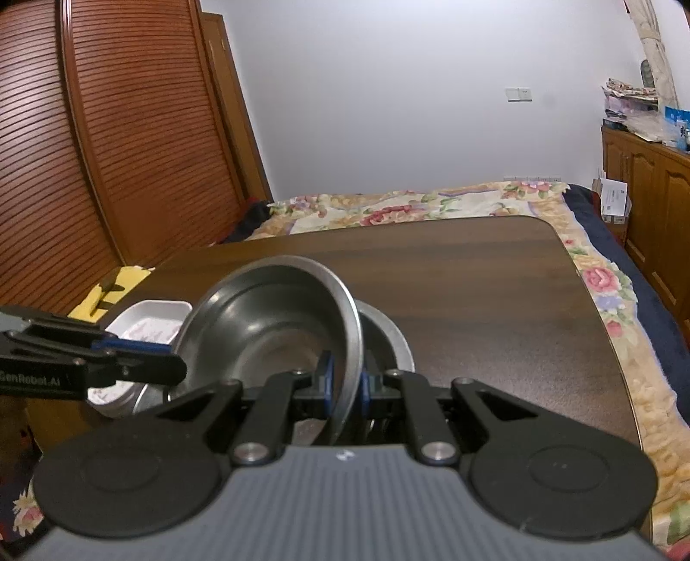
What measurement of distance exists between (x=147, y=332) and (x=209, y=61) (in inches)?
56.08

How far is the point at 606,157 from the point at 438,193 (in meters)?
1.359

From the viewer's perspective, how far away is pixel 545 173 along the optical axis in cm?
174.7

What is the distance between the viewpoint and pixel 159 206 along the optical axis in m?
1.023

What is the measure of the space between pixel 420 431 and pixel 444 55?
7.246 ft

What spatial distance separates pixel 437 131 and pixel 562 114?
0.886m

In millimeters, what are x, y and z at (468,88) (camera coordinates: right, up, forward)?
(776, 1241, 1657)

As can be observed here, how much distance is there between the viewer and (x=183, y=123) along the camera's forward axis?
1.086 metres

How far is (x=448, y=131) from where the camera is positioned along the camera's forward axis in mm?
1859

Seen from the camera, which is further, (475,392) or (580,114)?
(580,114)

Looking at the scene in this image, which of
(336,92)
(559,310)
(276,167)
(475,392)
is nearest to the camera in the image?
(475,392)

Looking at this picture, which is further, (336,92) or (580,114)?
(336,92)

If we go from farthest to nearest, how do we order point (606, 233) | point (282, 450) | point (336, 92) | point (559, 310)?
point (336, 92) > point (606, 233) > point (559, 310) > point (282, 450)

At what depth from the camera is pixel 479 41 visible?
1448 mm

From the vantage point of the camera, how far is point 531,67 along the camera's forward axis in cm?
141.5

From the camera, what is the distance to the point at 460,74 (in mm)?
1625

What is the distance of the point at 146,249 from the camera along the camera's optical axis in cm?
98.0

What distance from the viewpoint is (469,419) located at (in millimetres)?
72

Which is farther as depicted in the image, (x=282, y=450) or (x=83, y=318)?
(x=83, y=318)

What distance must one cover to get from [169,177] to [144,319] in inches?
37.44

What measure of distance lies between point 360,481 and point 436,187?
2245 mm

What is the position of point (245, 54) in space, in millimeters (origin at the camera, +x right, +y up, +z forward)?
(-790, 1798, 1943)

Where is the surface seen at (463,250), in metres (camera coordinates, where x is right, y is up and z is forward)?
(0.131, 0.038, 0.342)
